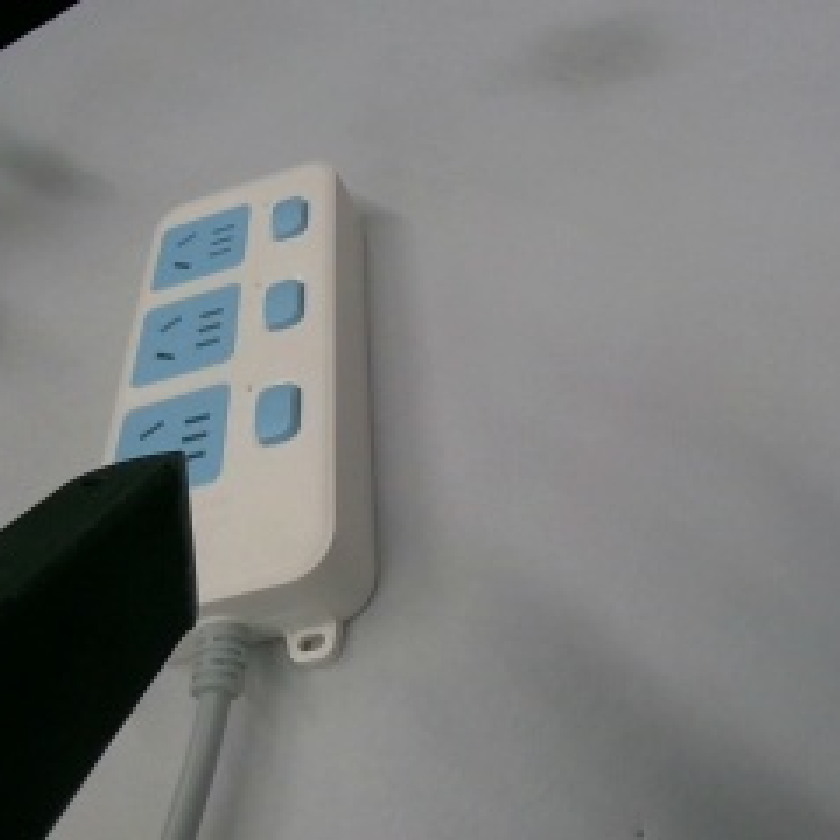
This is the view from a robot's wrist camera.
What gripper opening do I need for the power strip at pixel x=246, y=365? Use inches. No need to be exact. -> It measures about 3 in.
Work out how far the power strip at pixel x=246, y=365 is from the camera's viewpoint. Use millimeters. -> The power strip at pixel x=246, y=365 sits about 219 mm away.
